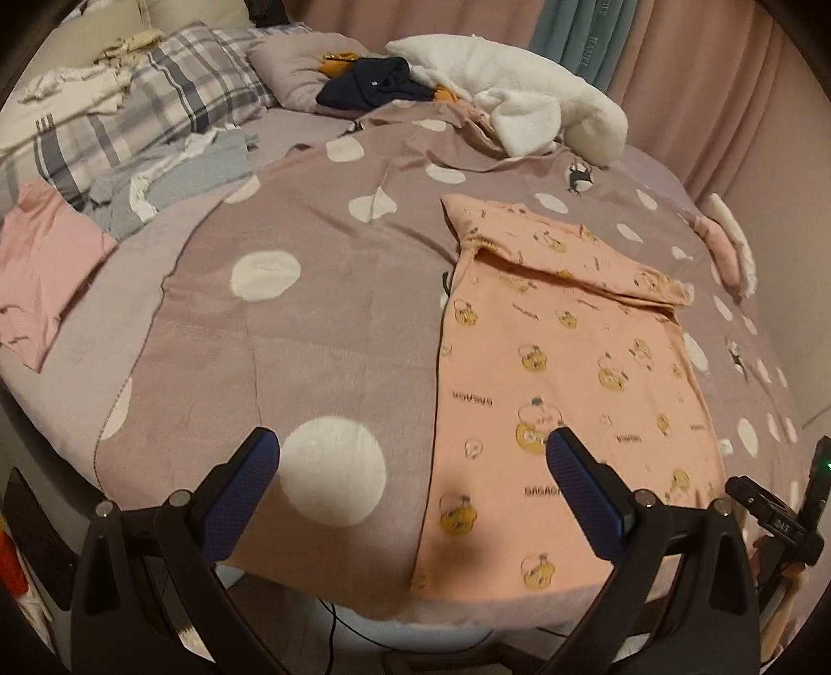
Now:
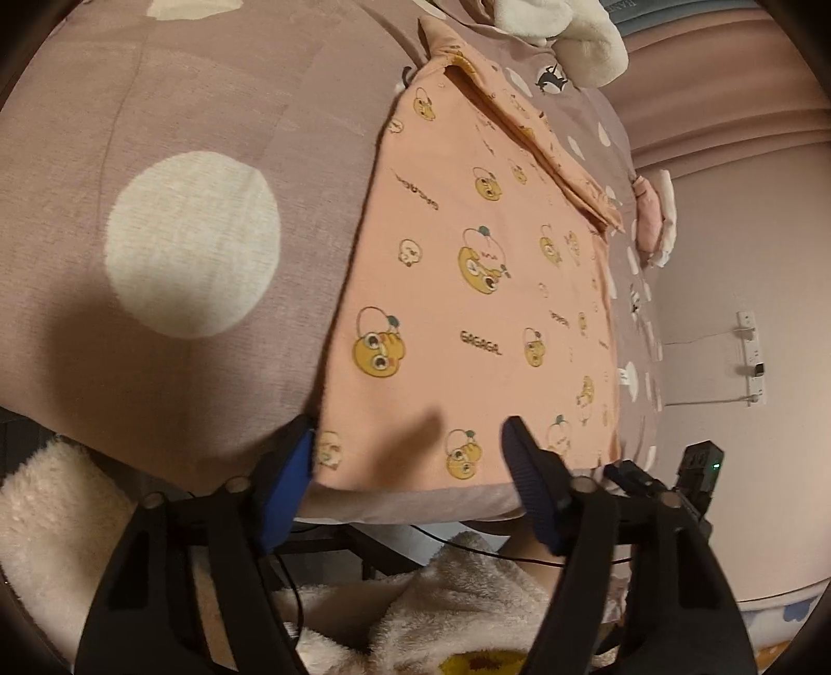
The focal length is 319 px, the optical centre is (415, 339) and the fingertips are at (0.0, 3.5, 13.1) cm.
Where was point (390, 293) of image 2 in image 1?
[460, 482]
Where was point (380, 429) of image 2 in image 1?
[466, 565]
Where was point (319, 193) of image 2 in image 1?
[403, 428]
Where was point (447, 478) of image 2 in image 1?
[526, 590]
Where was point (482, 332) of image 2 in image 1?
[545, 482]
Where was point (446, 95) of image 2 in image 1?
[481, 288]
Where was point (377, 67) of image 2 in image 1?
[420, 292]
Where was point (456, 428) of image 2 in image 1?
[528, 556]
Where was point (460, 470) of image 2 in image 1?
[537, 583]
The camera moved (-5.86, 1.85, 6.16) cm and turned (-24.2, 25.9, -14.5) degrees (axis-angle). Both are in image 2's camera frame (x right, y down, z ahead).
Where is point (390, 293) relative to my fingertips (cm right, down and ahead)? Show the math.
In image 1: (460, 482)
Lens distortion: small
Corrected for the turn = (460, 482) rotated by (24.2, -25.9, 14.5) degrees = (294, 330)
Parallax in x = 294 - 390 = -96 px
Pixels from centre = 294 - 415 = -121 px
Depth = (focal length * move right - pixels from centre * move ahead) / parallax = (319 * (-5.86) - (-121) * 6.16) / (-96) = (-1869.34 - (-745.36)) / (-96) = -1123.98 / (-96) = 11.7 cm
Right of the camera = (x - centre x) * depth / focal length = (390 - 415) * 11.7 / 319 = -0.9 cm
Down from the camera = (y - centre y) * depth / focal length = (293 - 339) * 11.7 / 319 = -1.7 cm
Offset = (right, down, depth) - fingertips = (-0.9, -1.7, 11.7) - (0.0, 3.5, 13.1) = (-0.9, -5.2, -1.4) cm
Between the fingers? no
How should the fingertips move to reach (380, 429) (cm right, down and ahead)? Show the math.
In image 1: (466, 565)
Lens distortion: significant, but it mostly cancels in the depth
Corrected for the turn = (466, 565) rotated by (24.2, -25.9, 14.5) degrees = (285, 396)
Parallax in x = 285 - 380 = -95 px
Pixels from centre = 285 - 415 = -130 px
Depth = (focal length * move right - pixels from centre * move ahead) / parallax = (319 * (-5.86) - (-130) * 6.16) / (-95) = (-1869.34 - (-800.8)) / (-95) = -1068.54 / (-95) = 11.2 cm
Right of the camera = (x - centre x) * depth / focal length = (380 - 415) * 11.2 / 319 = -1.2 cm
Down from the camera = (y - centre y) * depth / focal length = (429 - 339) * 11.2 / 319 = 3.2 cm
Offset = (right, down, depth) - fingertips = (-1.2, 3.2, 11.2) - (0.0, 3.5, 13.1) = (-1.2, -0.3, -1.9) cm
Between the fingers? yes
